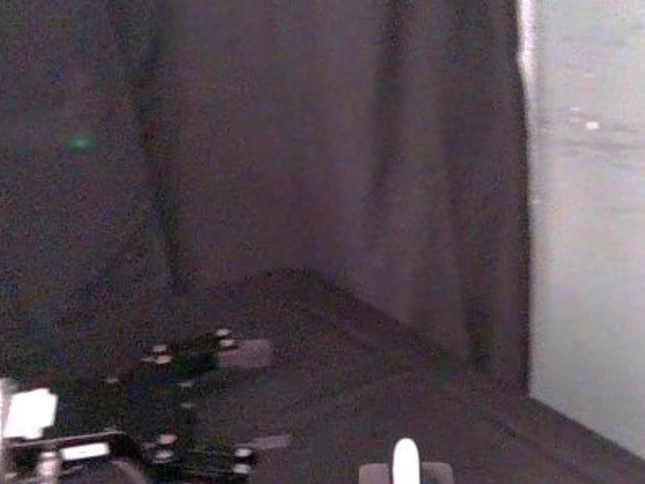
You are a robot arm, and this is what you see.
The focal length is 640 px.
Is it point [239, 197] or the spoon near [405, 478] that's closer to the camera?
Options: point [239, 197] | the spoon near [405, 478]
the spoon near [405, 478]
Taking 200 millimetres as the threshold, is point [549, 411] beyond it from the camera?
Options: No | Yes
Yes
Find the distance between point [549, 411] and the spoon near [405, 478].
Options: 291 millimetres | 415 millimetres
415 millimetres
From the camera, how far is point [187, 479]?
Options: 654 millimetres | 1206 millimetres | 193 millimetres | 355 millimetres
355 millimetres
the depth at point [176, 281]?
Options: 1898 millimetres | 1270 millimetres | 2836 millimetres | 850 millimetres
850 millimetres
